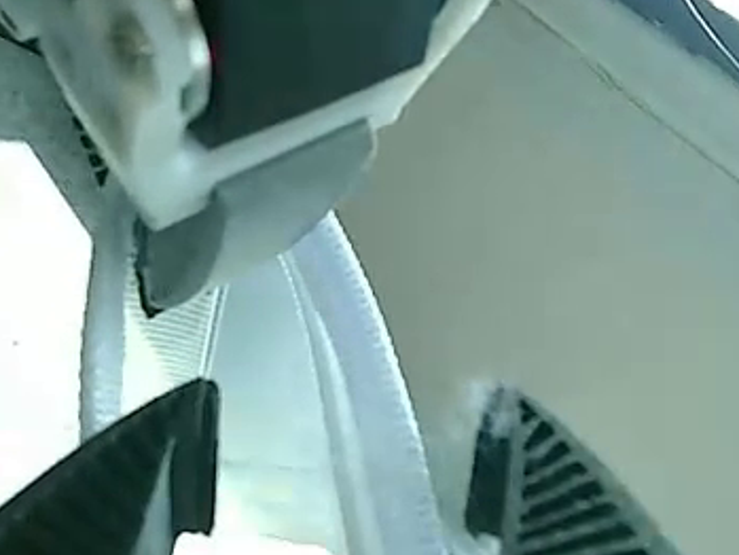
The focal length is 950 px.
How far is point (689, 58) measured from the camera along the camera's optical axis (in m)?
0.494

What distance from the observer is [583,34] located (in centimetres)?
53.3

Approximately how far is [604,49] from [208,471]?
1.482ft

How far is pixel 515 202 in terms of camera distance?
0.546 meters

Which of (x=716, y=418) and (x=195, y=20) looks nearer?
(x=195, y=20)

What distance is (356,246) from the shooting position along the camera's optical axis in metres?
0.608

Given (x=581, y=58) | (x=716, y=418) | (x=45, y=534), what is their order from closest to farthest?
(x=45, y=534)
(x=716, y=418)
(x=581, y=58)

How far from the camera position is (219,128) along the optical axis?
0.132 metres

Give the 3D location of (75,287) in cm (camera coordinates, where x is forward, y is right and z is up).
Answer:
(40.0, -12.6, -0.4)

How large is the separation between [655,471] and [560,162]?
6.59 inches

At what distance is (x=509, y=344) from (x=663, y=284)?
8.9 cm

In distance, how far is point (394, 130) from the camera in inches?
23.74

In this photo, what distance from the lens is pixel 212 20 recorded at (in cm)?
11.9

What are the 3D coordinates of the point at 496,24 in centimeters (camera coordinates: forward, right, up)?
(56.7, 7.5, 15.0)

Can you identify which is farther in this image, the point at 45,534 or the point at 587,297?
the point at 587,297

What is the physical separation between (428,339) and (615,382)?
0.112m

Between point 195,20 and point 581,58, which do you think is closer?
point 195,20

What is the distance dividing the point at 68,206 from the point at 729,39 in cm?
32.6

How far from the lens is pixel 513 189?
548mm

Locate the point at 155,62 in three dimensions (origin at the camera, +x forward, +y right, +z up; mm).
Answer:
(121, -28, 28)

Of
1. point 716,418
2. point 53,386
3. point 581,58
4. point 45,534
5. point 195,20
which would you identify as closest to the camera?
point 45,534

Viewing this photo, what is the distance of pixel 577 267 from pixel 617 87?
9.8 centimetres

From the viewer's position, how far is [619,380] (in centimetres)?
49.9
